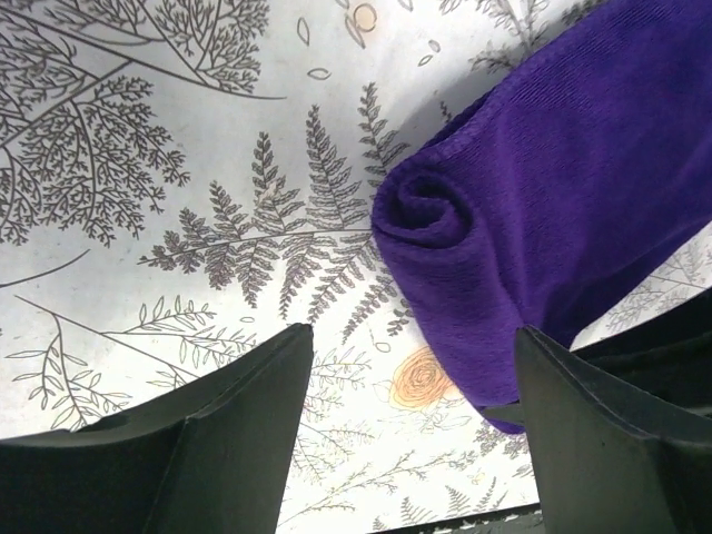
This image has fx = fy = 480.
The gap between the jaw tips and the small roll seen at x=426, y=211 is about 2in.
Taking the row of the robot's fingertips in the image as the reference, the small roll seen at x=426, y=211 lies above it.
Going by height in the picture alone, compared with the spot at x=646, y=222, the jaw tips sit lower.
